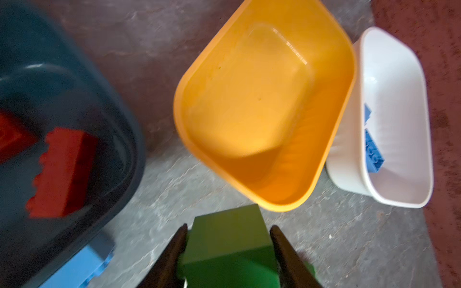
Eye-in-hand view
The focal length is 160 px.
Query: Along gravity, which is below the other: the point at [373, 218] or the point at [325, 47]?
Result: the point at [373, 218]
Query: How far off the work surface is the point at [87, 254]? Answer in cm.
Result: 3.0 cm
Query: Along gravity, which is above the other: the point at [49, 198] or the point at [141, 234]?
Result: the point at [49, 198]
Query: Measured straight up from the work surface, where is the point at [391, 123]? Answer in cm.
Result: 2.3 cm
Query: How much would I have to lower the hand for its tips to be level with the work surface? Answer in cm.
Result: 10.4 cm
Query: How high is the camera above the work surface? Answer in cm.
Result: 19.9 cm
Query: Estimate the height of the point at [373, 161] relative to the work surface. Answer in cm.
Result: 2.7 cm
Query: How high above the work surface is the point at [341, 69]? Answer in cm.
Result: 5.0 cm
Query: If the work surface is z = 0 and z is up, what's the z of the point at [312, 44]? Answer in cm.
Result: 3.2 cm
